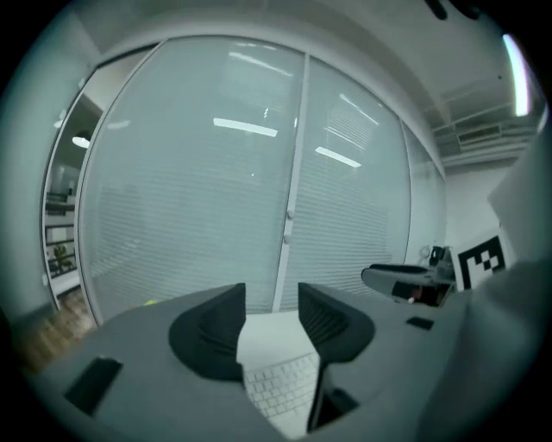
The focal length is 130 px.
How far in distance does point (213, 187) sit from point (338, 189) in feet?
1.664

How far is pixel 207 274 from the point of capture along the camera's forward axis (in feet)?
1.335

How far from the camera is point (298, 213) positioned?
49.1 centimetres

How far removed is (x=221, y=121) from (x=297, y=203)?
16.71 inches

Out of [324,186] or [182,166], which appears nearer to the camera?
[182,166]

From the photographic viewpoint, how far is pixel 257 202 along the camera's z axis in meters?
0.448

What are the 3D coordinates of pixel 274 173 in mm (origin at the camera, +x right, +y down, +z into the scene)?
(-6, -171, 459)

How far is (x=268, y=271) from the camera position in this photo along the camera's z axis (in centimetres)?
46.8

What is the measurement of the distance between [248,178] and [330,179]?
34.5cm

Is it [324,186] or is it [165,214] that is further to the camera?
[324,186]

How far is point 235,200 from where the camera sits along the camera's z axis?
427 millimetres

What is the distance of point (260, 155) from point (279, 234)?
0.295 meters

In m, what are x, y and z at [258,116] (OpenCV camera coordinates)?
(-0.071, -0.407, 0.428)

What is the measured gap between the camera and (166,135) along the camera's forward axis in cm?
33.9

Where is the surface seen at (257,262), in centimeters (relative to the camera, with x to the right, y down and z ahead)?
(-6.8, 14.9, 45.5)

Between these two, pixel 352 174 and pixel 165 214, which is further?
pixel 352 174

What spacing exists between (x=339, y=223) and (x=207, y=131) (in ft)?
2.118

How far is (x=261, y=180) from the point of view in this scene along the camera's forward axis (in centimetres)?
44.7

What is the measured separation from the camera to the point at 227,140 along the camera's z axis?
0.404 metres

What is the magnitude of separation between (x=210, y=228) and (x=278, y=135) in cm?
42.4

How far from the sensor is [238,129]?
0.412 meters
